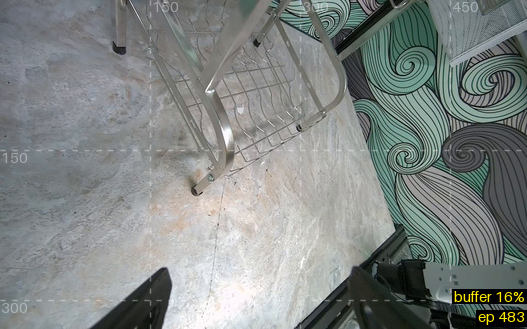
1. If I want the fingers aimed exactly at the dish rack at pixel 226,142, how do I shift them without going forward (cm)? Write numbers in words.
left three centimetres, then up three centimetres
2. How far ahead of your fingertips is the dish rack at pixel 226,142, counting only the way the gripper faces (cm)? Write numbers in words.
eleven centimetres
